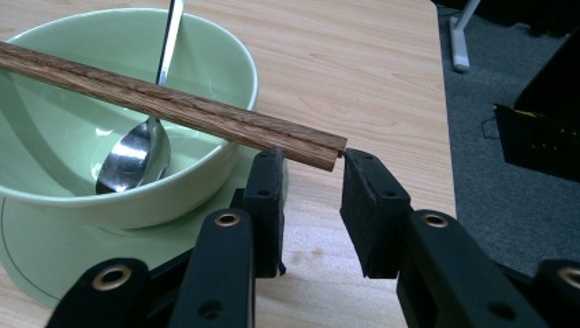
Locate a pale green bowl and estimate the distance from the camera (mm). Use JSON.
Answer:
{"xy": [55, 137], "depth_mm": 156}

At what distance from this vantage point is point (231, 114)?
0.323 feet

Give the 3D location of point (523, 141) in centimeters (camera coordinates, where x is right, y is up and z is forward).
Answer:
(91.0, 8.7, 114.8)

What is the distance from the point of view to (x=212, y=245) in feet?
0.20

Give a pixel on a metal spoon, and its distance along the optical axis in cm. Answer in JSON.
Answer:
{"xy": [132, 153], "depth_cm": 15.2}

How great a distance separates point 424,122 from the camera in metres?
0.23

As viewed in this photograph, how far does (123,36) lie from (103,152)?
0.07 metres

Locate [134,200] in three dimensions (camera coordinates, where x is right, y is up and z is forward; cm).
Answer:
(-5.2, -1.2, 10.0)

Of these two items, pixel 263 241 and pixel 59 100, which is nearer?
pixel 263 241

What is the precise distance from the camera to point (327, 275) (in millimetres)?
155

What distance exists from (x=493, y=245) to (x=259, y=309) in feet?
3.31

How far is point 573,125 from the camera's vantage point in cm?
111.0

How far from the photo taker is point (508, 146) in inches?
44.37

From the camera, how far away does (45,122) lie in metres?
0.15

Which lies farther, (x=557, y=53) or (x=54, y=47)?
(x=557, y=53)

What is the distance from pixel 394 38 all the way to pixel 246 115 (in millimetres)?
257

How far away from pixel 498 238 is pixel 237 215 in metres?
1.10

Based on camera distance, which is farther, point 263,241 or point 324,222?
point 324,222

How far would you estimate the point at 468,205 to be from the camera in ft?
3.21
